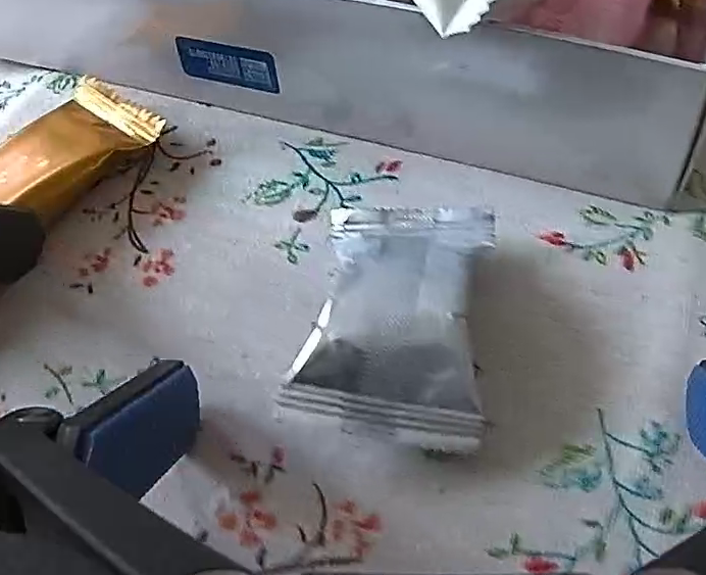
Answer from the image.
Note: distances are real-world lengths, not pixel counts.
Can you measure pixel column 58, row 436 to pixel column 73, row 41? approximately 16.8cm
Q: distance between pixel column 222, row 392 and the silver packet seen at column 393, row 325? approximately 4.2cm
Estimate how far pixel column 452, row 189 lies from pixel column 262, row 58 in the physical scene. approximately 6.1cm
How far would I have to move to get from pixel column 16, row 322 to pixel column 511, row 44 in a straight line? approximately 13.7cm
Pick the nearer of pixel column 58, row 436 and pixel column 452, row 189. pixel column 58, row 436
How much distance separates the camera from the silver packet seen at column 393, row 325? approximately 14.8cm
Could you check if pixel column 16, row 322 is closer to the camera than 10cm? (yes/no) no
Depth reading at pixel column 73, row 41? approximately 22.0cm
